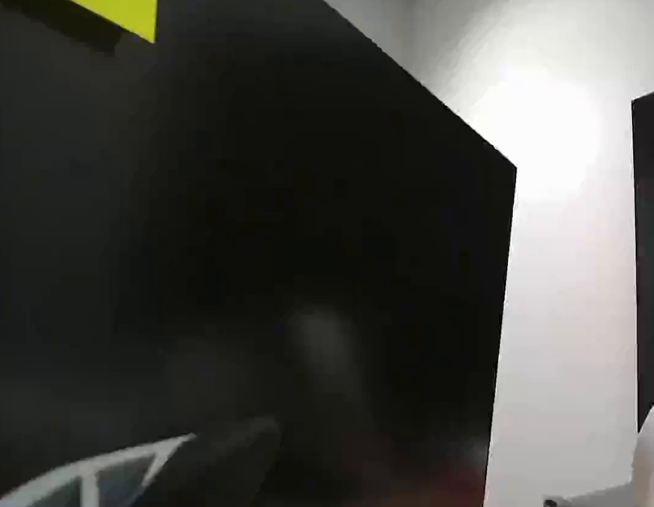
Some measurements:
[request] Tell which is farther away: the point at (x=526, y=402) or the point at (x=440, y=234). Format: JSON
[reply] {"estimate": "point at (x=526, y=402)"}
[request] Tell which is farther away: the point at (x=467, y=352) or the point at (x=153, y=466). Format: JSON
[reply] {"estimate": "point at (x=467, y=352)"}
[request] Tell which is farther away: the point at (x=305, y=343) or the point at (x=173, y=281). Format: JSON
[reply] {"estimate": "point at (x=305, y=343)"}
[request] How far are the point at (x=427, y=407) and the point at (x=526, y=402) from each other? Give it in meters. Format: JSON
[reply] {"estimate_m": 1.712}
